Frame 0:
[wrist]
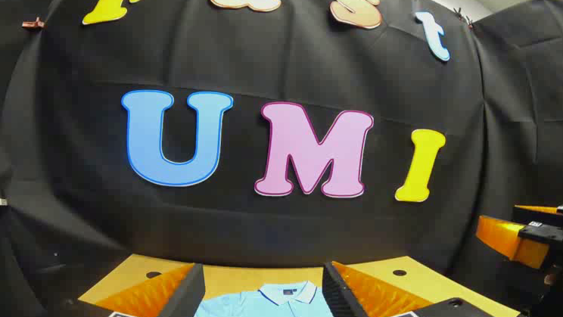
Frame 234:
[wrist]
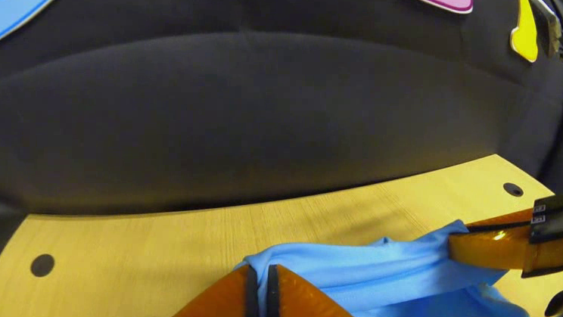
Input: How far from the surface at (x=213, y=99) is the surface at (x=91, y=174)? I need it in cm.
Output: roughly 19.8 centimeters
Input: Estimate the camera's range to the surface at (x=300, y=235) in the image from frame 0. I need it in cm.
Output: roughly 73.7 centimeters
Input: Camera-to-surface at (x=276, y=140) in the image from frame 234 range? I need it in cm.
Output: roughly 26.6 centimeters
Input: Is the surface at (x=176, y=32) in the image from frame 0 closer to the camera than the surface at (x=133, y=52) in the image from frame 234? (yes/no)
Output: no
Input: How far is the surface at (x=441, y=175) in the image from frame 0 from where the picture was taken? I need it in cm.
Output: roughly 79.7 centimeters
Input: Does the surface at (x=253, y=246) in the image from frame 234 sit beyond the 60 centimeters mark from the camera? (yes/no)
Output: no
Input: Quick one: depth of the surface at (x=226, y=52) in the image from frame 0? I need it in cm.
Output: roughly 62.8 centimeters
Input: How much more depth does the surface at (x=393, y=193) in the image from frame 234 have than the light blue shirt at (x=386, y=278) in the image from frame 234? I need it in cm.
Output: roughly 18.5 centimeters
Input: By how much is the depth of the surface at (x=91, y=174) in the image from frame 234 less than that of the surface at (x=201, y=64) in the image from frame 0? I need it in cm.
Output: 37.8 centimeters
